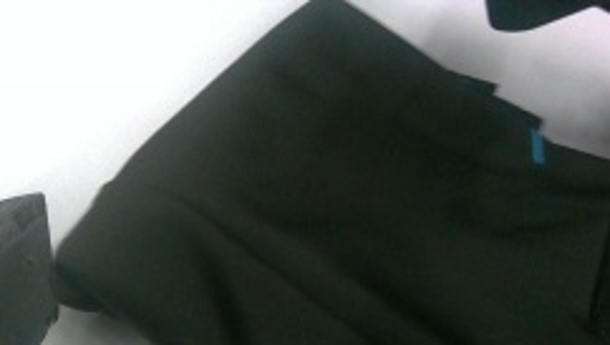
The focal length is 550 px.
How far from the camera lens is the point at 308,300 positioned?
0.534 feet

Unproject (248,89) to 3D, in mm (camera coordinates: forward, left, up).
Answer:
(221, 23, 33)

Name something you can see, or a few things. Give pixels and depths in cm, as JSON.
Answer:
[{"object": "small blue tag", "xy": [538, 149], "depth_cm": 25.6}]

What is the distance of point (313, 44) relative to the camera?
0.250m

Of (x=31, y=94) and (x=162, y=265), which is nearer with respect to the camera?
(x=162, y=265)

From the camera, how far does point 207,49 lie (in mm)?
239

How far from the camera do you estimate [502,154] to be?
0.248 m

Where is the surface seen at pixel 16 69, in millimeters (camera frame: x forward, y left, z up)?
(197, 107, 38)

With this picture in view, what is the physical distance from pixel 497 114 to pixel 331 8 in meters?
0.094

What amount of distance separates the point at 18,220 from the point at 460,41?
27.9 centimetres

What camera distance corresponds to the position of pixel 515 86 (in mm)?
300

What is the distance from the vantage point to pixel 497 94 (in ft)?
0.948

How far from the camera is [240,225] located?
17.5 centimetres

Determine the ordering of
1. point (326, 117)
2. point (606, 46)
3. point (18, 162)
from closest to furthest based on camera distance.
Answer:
1. point (18, 162)
2. point (326, 117)
3. point (606, 46)

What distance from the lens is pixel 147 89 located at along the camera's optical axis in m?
0.212

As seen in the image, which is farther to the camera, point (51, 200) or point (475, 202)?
point (475, 202)

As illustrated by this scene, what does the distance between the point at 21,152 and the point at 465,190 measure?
16.7 centimetres

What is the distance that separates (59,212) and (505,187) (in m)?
0.178
